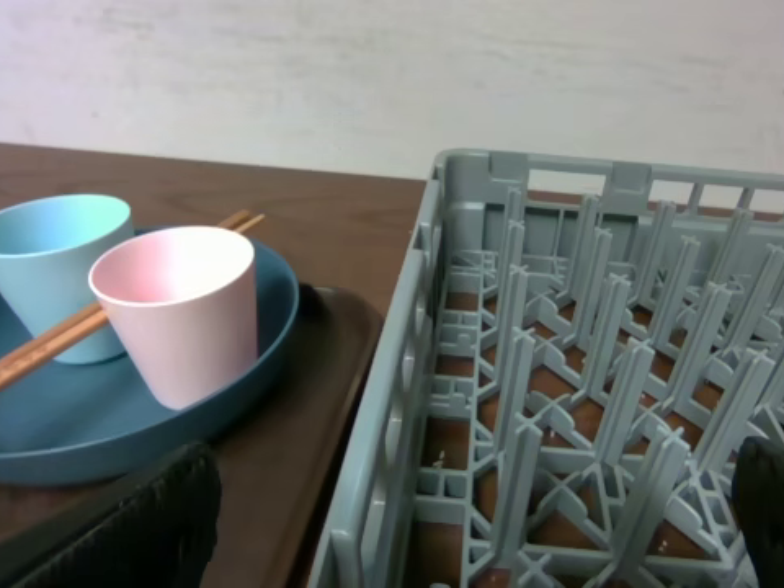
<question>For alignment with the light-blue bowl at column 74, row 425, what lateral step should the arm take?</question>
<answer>Left by 21.0 cm</answer>
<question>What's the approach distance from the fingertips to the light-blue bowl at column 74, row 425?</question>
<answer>Roughly 15.3 cm</answer>
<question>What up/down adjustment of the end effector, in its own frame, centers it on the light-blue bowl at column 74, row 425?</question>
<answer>Down by 11.1 cm</answer>
